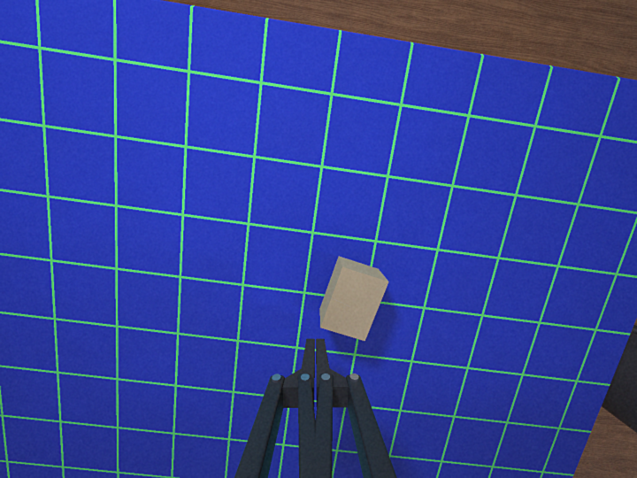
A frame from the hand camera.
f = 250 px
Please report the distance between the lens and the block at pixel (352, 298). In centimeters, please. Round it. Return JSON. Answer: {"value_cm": 17}
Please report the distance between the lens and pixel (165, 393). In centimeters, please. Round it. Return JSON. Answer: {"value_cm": 21}
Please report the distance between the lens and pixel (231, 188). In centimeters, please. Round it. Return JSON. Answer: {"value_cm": 18}
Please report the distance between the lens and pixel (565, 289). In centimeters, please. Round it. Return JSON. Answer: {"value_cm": 20}
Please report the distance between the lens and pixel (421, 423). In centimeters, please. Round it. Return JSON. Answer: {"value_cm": 22}
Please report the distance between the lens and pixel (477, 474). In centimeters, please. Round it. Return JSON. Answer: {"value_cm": 23}
